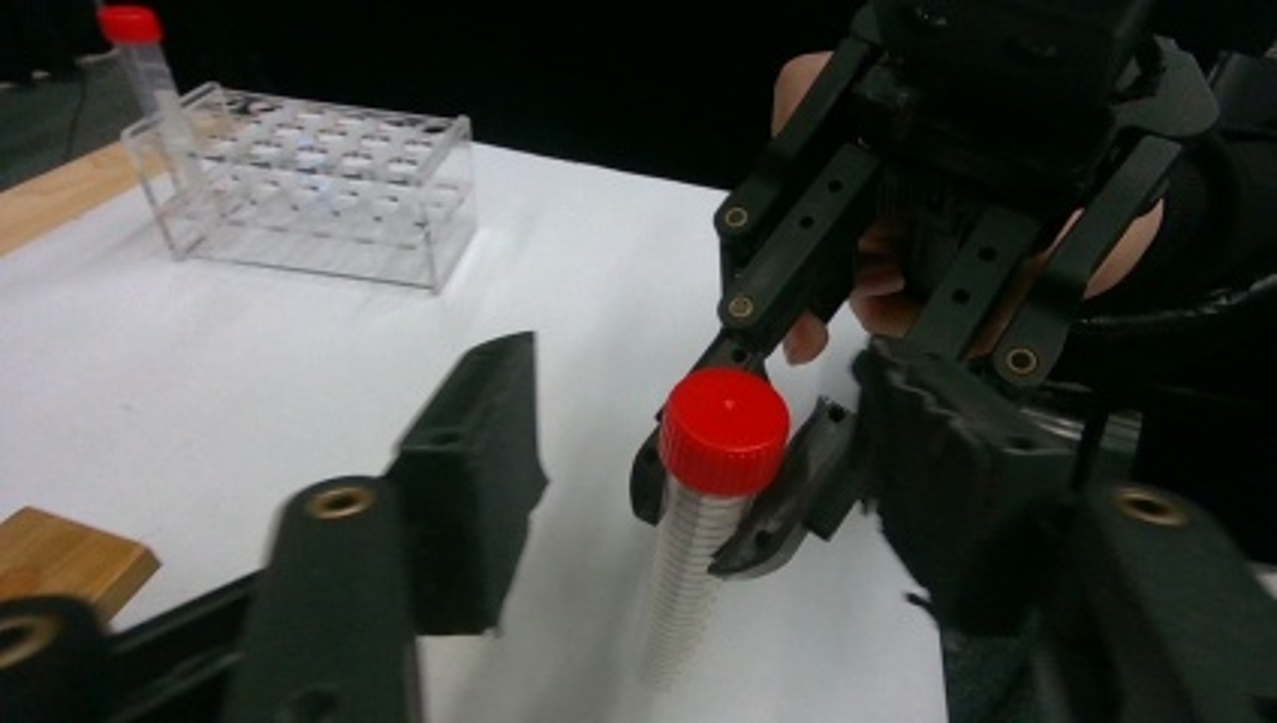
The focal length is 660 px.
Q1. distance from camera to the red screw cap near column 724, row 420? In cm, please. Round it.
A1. 11 cm.

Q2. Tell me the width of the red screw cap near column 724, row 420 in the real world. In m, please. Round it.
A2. Around 0.02 m, I'd say.

